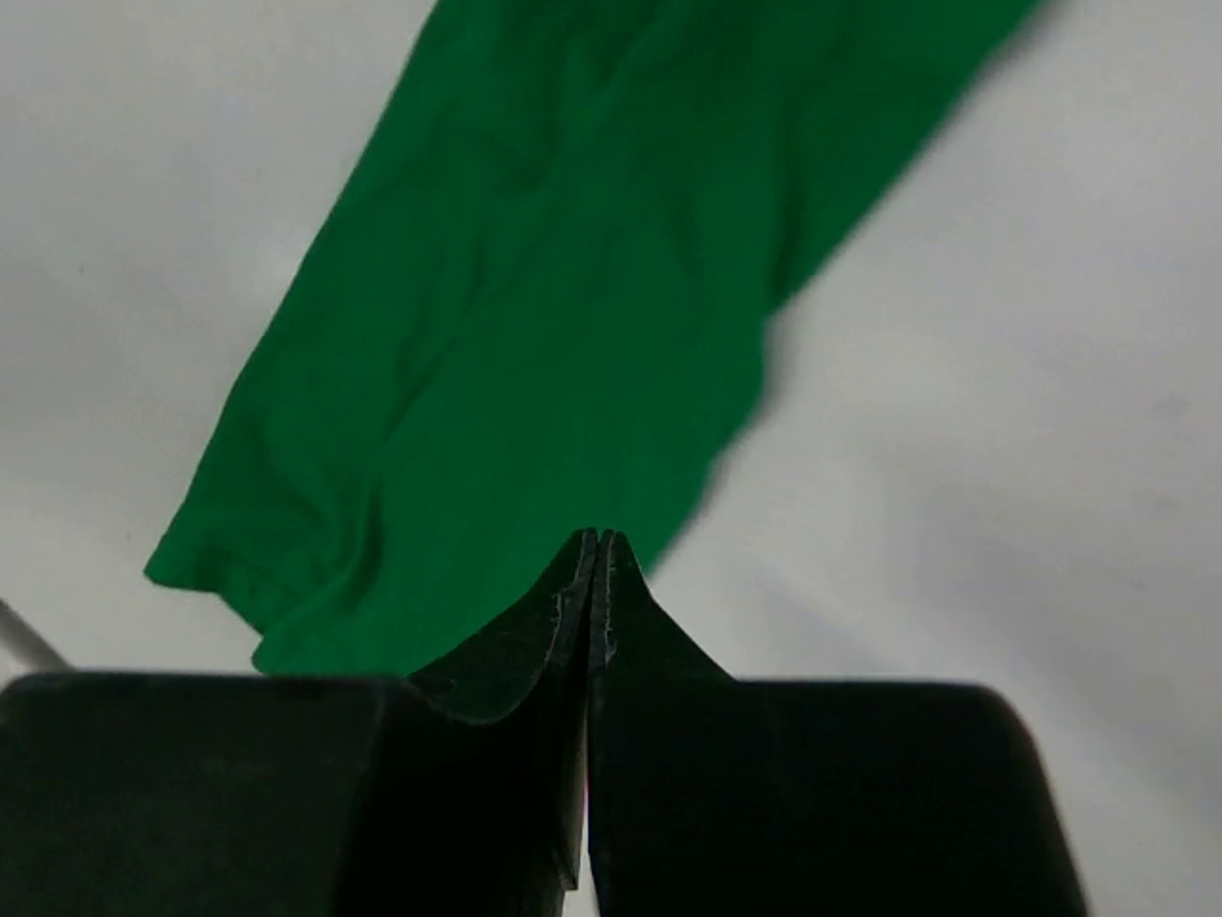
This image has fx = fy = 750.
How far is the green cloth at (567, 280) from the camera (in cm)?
29.7
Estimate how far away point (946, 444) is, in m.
0.280
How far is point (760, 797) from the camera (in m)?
0.031
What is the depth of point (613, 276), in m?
0.285
